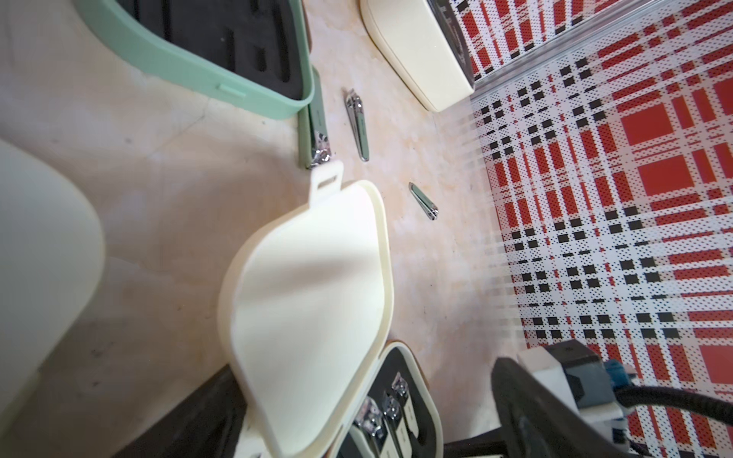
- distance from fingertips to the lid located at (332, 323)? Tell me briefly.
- My estimate: 1.8 inches.
